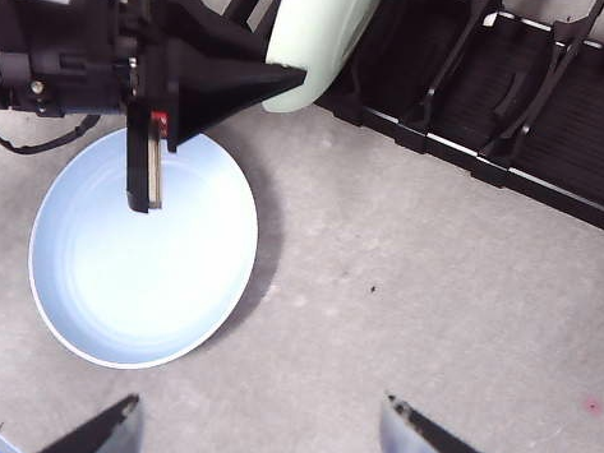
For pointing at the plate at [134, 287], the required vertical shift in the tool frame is down.
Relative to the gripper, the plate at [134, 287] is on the left.
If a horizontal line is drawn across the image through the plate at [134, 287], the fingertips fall below it.
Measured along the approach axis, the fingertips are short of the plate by 13 in.
